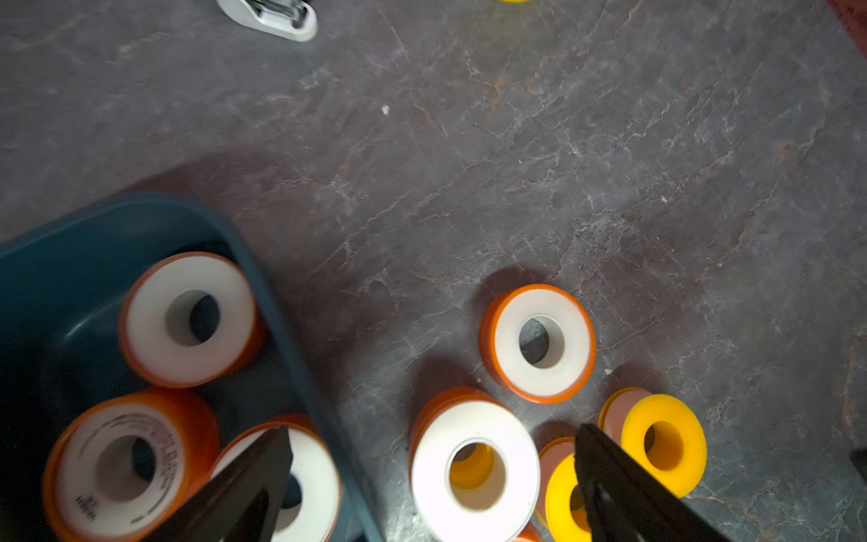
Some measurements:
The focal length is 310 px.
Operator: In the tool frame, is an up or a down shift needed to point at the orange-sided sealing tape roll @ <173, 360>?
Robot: down
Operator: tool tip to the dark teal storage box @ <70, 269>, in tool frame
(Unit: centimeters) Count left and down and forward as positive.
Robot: [+18.6, -1.7, +7.8]
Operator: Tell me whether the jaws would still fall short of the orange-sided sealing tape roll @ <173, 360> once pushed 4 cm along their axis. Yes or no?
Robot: yes
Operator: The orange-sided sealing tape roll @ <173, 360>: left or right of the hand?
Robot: left
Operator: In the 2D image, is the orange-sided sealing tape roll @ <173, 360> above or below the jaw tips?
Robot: above
